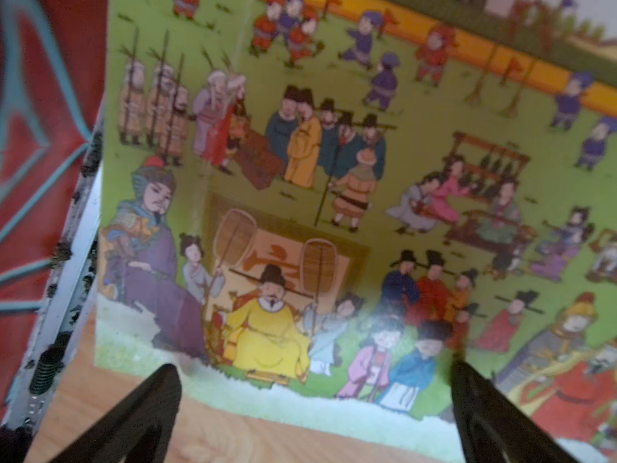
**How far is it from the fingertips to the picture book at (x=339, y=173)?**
2.6 in

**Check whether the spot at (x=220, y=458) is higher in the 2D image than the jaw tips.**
no

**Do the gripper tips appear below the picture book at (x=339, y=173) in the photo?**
yes

